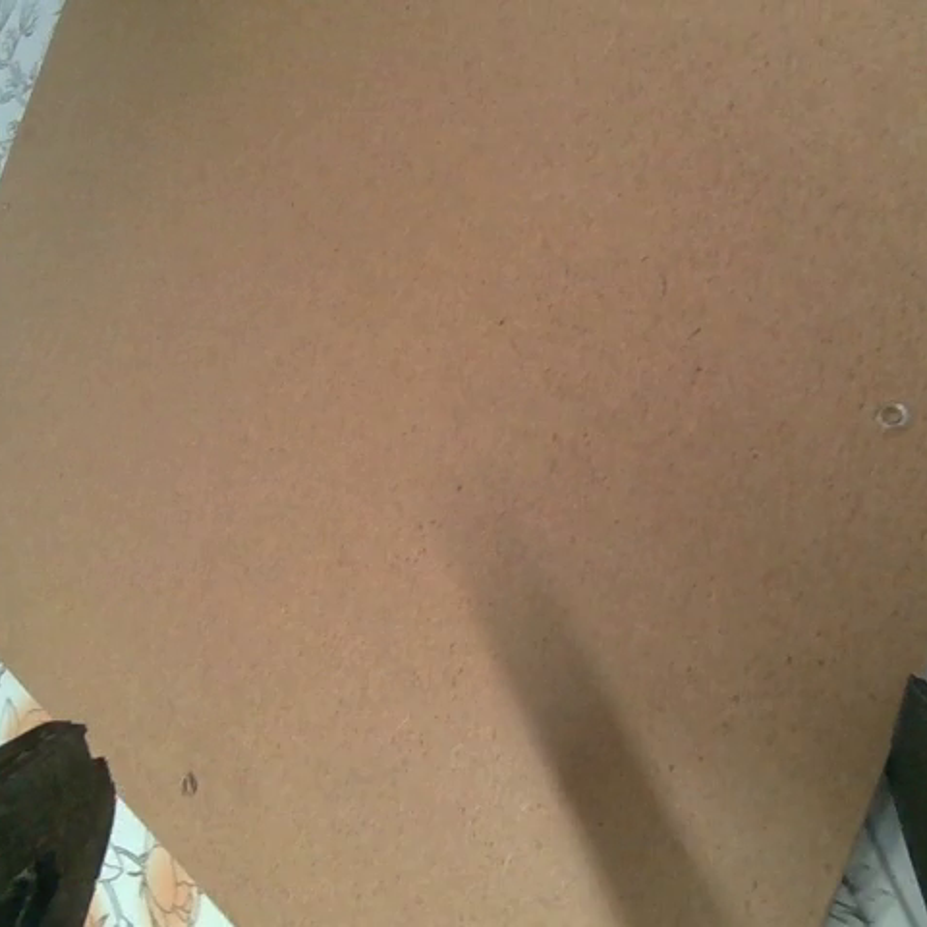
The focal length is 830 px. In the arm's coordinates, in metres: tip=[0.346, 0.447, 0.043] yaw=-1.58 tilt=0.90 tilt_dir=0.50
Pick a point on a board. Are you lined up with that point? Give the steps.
Board: at (493, 348)
Spot straight below the gripper: (613, 758)
Error right in the picture ≈ -0.018 m
Error up in the picture ≈ 0.068 m
Picture right, in the arm's axes = (cos(yaw), sin(yaw)) = (cos(-1.58), sin(-1.58)) = (-0.009, -1.000)
Picture up, in the arm's axes = (-sin(yaw), cos(yaw)) = (1.000, -0.009)
Move = error right * picture right + error up * picture up = -0.018 * (-0.009, -1.000) + 0.068 * (1.000, -0.009) = (0.068, 0.017) m
Goal = tip + move = (0.346, 0.447) + (0.068, 0.017) = (0.414, 0.464) m
Length of the move = sqrt(0.068^2 + 0.017^2) = 0.070 m
Lined up (within 0.02 m)? 0.070 >= 0.02, so no
